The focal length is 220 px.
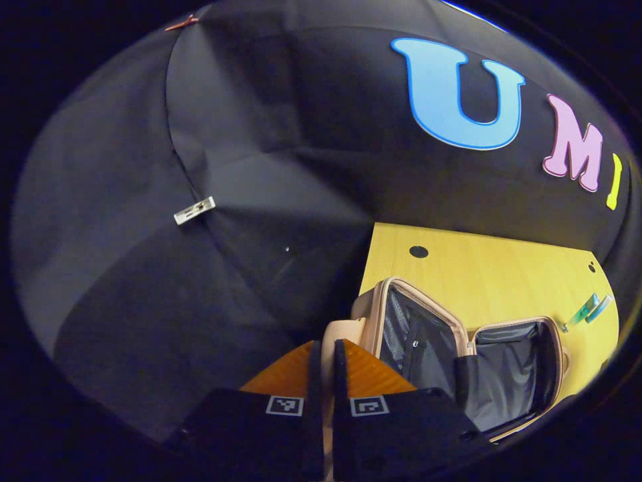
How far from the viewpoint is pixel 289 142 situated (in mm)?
489

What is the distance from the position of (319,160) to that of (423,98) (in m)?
0.317

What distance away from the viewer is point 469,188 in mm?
459

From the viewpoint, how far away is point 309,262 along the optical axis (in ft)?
2.272

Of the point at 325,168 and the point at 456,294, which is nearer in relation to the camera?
the point at 456,294

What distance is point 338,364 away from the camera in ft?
0.322

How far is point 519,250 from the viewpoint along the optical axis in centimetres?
50.7

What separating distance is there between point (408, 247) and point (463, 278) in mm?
196

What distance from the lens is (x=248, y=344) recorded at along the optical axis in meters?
0.502

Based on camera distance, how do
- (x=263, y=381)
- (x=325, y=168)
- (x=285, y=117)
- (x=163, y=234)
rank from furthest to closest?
(x=325, y=168) > (x=285, y=117) > (x=163, y=234) > (x=263, y=381)

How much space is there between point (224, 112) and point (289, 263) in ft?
1.654

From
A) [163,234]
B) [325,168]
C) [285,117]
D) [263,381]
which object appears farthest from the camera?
[325,168]

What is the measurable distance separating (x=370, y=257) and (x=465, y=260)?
0.289m

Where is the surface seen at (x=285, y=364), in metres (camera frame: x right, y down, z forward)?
(-0.020, 0.075, 0.098)

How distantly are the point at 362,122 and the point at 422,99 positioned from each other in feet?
0.502

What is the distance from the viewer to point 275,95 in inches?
15.01

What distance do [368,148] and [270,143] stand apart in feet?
0.789

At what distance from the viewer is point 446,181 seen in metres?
0.469

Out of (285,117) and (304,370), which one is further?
(285,117)

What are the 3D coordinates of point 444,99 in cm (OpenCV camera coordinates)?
(24.3, -33.2, 29.1)

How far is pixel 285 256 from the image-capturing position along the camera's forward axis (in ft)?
2.035

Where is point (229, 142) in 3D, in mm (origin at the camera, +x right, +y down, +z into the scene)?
(-221, -265, 431)
